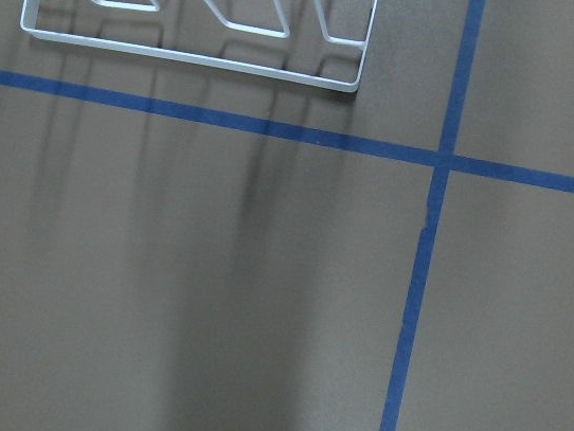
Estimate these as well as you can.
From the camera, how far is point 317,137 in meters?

Approx. 0.321 meters

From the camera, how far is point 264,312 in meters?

Approx. 0.322 meters

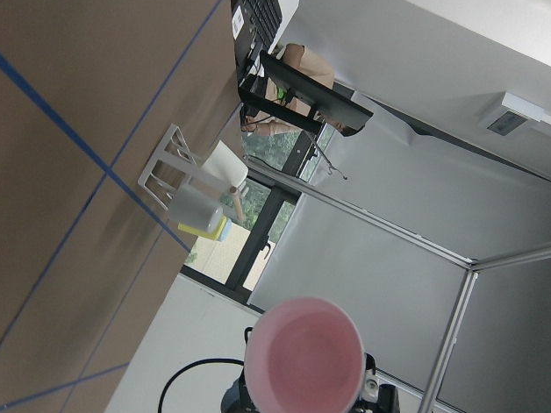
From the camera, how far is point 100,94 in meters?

Approx. 0.529 meters

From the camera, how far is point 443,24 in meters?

Approx. 2.147 meters

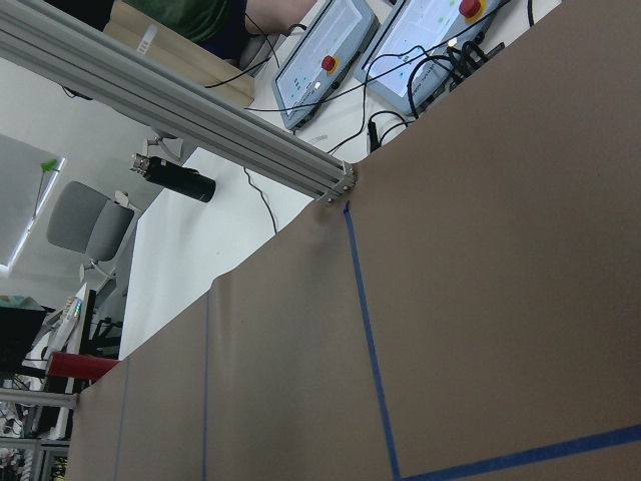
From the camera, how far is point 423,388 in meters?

Approx. 0.470 meters

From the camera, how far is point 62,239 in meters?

Approx. 2.910 meters

